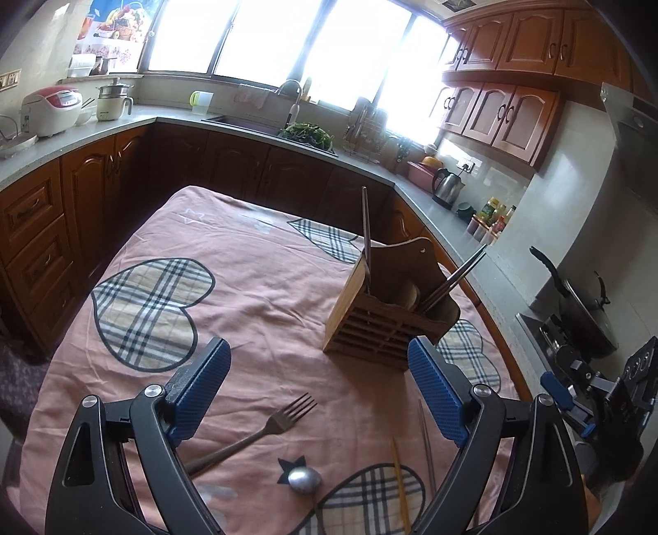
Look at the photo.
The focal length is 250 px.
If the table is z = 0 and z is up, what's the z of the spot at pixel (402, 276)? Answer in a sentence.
It's 0.121 m up.

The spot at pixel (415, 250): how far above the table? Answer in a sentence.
It's 0.160 m up.

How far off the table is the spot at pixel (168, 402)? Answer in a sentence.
Its height is 0.185 m.

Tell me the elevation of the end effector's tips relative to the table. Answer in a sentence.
The drop is 0.172 m.

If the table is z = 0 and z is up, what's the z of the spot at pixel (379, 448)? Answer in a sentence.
Its height is 0.000 m.

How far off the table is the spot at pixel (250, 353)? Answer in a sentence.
It's 0.000 m up.

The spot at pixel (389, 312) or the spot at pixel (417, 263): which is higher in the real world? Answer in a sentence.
The spot at pixel (417, 263) is higher.

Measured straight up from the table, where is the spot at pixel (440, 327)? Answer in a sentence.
It's 0.104 m up.

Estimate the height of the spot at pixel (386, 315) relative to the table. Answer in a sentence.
Its height is 0.095 m.

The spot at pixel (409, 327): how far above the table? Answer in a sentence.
It's 0.088 m up.

